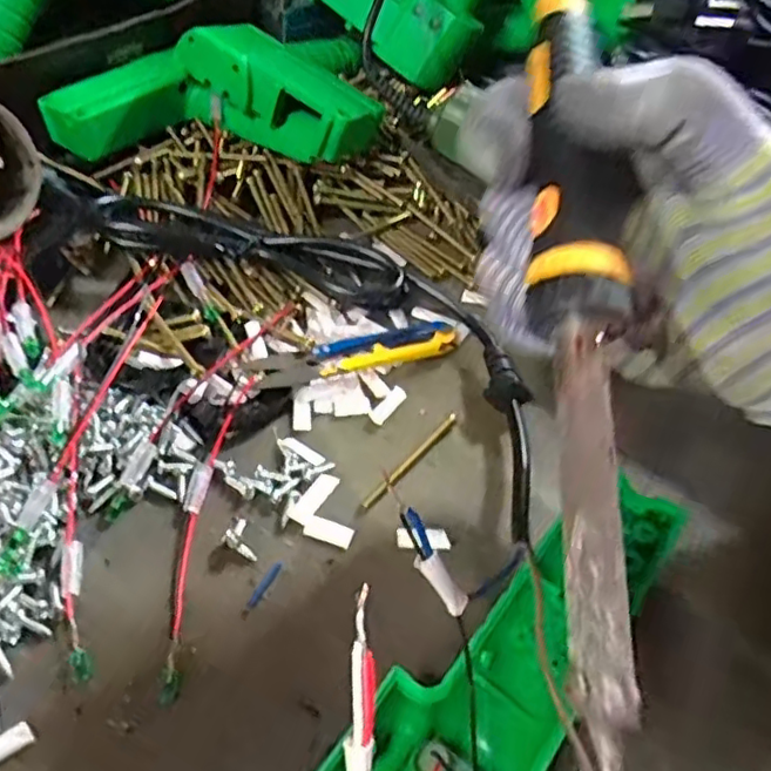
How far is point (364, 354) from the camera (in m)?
0.309
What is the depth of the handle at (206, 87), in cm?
40.1
